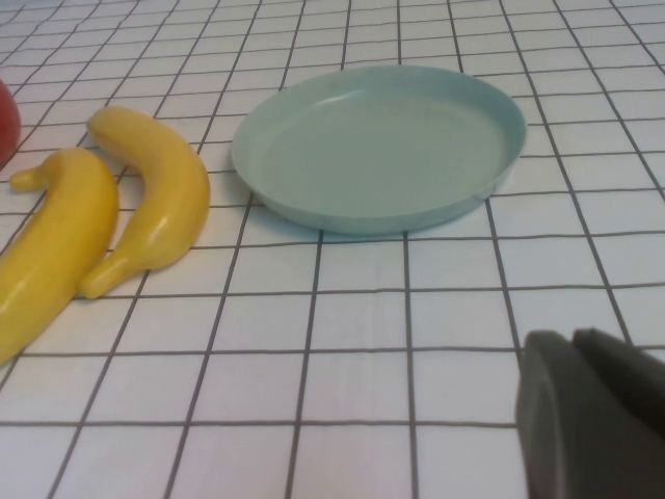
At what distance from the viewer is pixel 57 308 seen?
0.35 metres

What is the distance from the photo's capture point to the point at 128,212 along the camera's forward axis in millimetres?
440

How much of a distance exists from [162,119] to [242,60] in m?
0.13

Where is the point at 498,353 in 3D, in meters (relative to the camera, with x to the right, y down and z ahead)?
(0.081, 0.044, 0.307)

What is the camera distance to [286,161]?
464 millimetres

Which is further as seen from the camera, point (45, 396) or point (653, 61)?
point (653, 61)

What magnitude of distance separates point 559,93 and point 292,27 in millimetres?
323

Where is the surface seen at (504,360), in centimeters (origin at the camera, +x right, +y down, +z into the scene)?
(8.3, 4.7, 30.4)

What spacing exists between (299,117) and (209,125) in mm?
83

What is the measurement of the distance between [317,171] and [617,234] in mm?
200

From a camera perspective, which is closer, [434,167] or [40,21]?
[434,167]

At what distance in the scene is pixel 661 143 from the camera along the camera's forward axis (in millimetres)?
437

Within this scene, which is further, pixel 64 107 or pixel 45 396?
pixel 64 107

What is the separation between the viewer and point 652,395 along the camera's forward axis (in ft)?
0.30

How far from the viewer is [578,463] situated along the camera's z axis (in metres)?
0.07

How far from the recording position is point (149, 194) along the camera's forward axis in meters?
0.39

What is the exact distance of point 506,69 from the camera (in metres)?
0.56

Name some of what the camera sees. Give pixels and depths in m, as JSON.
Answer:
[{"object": "green plate", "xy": [379, 146], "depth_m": 0.468}]
